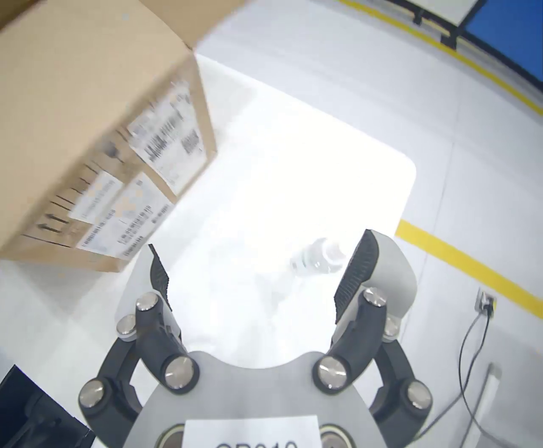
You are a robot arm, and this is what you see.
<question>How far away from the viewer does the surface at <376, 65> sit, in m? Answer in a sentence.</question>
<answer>The range from the camera to the surface at <376, 65> is 1.23 metres.</answer>
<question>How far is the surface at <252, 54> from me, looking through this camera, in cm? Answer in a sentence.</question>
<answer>From the viewpoint of this photo, the surface at <252, 54> is 119 centimetres away.</answer>
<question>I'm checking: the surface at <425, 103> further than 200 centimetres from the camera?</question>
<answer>No</answer>
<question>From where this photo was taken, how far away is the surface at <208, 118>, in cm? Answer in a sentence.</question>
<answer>The range from the camera to the surface at <208, 118> is 27 centimetres.</answer>
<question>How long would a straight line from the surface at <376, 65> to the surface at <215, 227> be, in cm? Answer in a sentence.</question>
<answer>The vector from the surface at <376, 65> to the surface at <215, 227> has a length of 162 centimetres.</answer>
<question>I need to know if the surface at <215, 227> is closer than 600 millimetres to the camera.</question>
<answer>Yes</answer>
